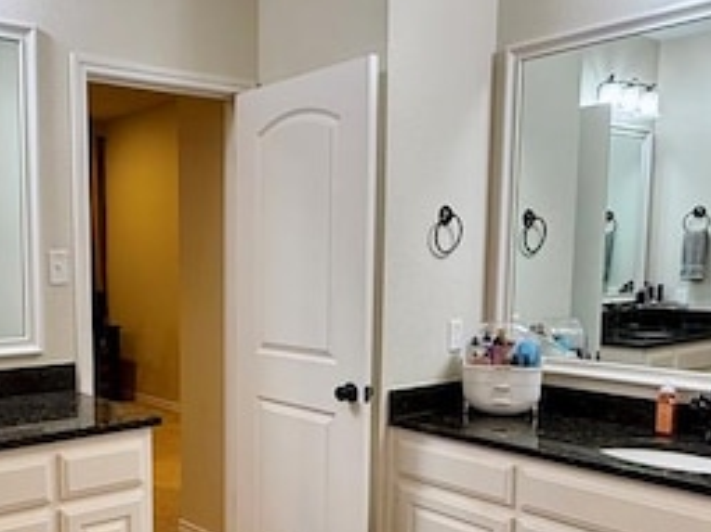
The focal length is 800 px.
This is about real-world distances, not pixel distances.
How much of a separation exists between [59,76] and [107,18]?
0.29 m

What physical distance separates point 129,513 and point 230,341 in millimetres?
1128

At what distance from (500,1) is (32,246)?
1.88 metres

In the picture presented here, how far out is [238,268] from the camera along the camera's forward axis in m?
3.17

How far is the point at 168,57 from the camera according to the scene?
2.94m

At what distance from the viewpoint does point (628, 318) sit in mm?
2916

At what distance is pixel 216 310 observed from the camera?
11.3 ft

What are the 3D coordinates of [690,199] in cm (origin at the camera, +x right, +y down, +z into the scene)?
(101, -19, 283)

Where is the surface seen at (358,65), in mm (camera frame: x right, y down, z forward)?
(-19, -624, 2690)

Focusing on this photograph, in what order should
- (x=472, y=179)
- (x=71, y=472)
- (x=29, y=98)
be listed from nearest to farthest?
(x=71, y=472) < (x=29, y=98) < (x=472, y=179)

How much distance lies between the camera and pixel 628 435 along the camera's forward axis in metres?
2.67

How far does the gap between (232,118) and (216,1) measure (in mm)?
427

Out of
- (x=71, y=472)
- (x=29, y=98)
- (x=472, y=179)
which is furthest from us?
(x=472, y=179)

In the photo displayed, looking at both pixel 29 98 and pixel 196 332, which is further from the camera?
pixel 196 332

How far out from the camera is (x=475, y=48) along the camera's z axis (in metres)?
3.09

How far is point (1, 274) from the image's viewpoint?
97.5 inches

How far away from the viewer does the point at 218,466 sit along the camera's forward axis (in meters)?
3.46

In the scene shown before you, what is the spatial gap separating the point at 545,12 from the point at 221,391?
6.20 ft

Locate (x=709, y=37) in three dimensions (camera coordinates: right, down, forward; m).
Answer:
(1.02, -0.66, 2.77)

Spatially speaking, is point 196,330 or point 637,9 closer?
point 637,9

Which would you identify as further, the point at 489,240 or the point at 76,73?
the point at 489,240

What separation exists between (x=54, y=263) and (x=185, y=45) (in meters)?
0.97

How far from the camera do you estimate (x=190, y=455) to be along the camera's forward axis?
3.62m
